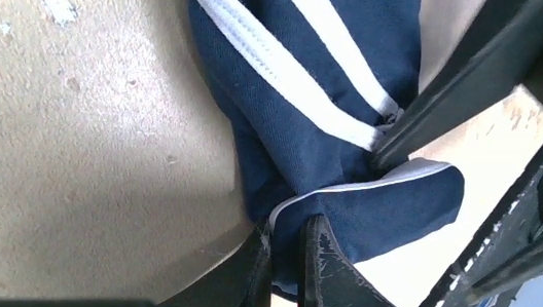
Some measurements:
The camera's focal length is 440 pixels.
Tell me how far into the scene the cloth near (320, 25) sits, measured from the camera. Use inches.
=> The cloth near (320, 25) sits about 5.1 in away.
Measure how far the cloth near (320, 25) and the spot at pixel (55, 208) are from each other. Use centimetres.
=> 8.5 cm or so.
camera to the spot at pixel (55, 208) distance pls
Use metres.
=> Estimated at 0.110 m.
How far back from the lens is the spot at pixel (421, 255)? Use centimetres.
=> Approximately 24.8 cm.
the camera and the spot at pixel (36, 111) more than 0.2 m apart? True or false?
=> False.
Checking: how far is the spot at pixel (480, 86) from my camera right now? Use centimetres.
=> It's 15.4 cm away.
